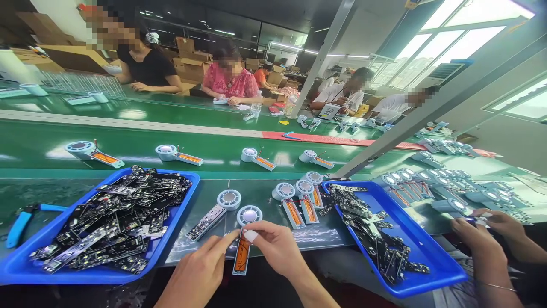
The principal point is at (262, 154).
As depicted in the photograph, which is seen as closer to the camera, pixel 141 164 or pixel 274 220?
pixel 274 220

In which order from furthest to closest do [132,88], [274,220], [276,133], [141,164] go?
[132,88], [276,133], [141,164], [274,220]

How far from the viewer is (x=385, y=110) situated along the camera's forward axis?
137.0cm

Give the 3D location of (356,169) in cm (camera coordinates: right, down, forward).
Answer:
(34.3, 7.2, 48.9)

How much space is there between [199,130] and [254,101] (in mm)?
566

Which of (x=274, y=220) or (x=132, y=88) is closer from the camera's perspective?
(x=274, y=220)

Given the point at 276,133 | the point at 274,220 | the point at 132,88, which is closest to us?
the point at 274,220

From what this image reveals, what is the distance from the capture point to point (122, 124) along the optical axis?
48.8cm

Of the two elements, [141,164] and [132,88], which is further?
[132,88]

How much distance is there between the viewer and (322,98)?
1.454 meters

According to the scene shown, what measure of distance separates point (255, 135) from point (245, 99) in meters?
0.486

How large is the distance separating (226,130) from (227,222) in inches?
20.81

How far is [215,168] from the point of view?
50.0 cm

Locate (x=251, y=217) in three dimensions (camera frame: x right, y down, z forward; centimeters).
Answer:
(-2.5, 19.3, 30.9)

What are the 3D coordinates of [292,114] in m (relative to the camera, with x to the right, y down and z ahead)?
(0.234, -0.398, 1.017)

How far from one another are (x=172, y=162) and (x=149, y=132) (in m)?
0.171

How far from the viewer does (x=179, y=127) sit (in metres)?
0.590

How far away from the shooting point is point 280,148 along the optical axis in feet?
3.880

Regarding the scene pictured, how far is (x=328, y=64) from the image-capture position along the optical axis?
430.2 cm

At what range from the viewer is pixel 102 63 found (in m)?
1.281

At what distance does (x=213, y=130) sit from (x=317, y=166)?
55.4 centimetres

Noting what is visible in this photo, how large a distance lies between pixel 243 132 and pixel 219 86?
65.9 centimetres

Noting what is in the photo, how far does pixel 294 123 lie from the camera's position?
105.7 cm
